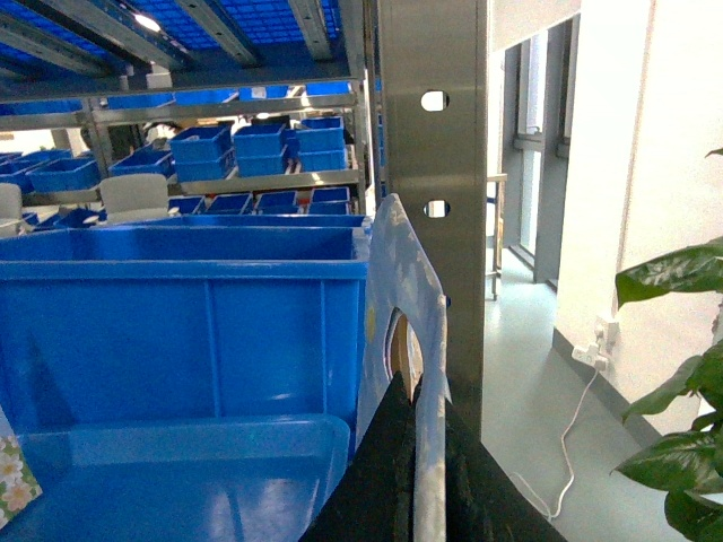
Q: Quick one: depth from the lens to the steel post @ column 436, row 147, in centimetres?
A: 22.4 cm
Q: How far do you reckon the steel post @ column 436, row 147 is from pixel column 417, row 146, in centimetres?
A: 0.9 cm
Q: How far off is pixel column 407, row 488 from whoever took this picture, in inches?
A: 2.7 in
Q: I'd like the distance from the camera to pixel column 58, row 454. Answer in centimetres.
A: 40.5 cm
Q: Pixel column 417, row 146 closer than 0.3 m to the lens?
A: yes
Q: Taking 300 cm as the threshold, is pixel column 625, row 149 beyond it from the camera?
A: no
